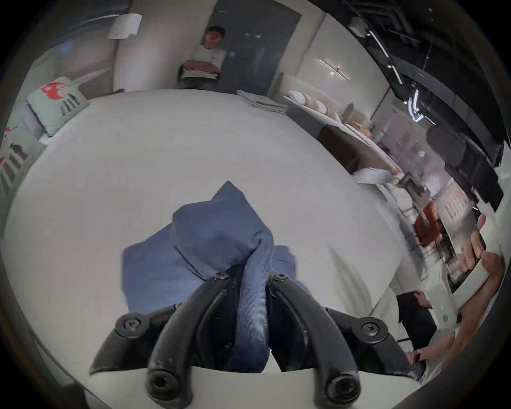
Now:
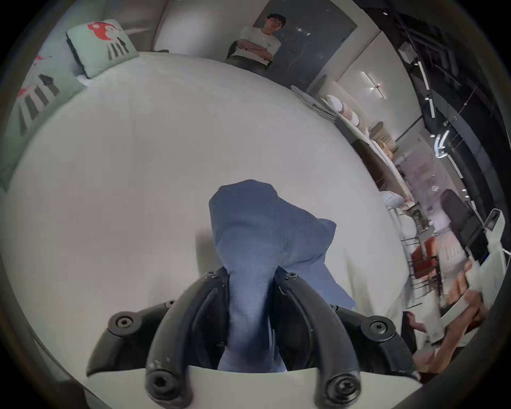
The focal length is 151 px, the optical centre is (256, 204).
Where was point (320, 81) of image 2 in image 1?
[278, 80]
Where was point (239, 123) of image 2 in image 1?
[142, 145]
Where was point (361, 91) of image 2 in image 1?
[324, 79]
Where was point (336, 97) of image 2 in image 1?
[297, 91]
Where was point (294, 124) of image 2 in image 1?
[215, 126]
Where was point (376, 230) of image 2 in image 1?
[331, 214]
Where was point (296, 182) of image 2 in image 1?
[181, 184]
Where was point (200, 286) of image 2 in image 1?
on the gripper
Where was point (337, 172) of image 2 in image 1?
[262, 160]
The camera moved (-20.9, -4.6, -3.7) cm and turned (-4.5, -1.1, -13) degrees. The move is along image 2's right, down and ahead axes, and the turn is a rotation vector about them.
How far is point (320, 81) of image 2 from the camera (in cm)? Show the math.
Match in image 1: (278, 80)
Lens distortion: too large to triangulate
Depth by eye ~ 202.9 cm
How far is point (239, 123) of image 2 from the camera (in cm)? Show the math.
Match in image 1: (142, 145)
Lens distortion: too large to triangulate
Depth by eye ~ 33.2 cm
